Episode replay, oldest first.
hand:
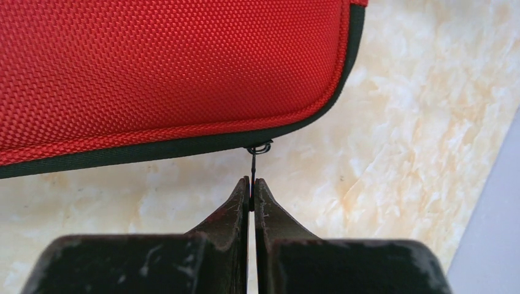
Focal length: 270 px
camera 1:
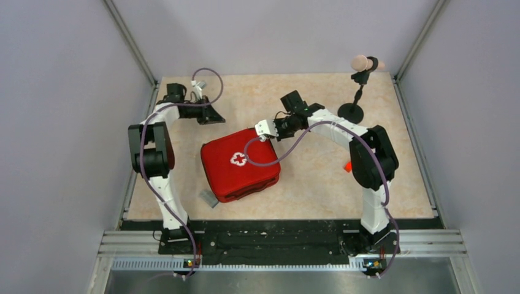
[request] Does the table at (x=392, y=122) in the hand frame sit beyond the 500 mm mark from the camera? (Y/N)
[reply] N
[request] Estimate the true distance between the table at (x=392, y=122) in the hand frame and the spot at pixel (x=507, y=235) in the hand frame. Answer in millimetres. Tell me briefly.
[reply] About 247 mm.
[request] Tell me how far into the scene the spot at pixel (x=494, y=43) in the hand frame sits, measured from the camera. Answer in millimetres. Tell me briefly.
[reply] 304 mm or so.
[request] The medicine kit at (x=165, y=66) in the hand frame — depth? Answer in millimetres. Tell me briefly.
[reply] 95 mm or so.
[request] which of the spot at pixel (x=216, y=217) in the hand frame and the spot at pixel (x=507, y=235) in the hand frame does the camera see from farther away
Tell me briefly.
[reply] The spot at pixel (x=507, y=235) in the hand frame is the more distant one.
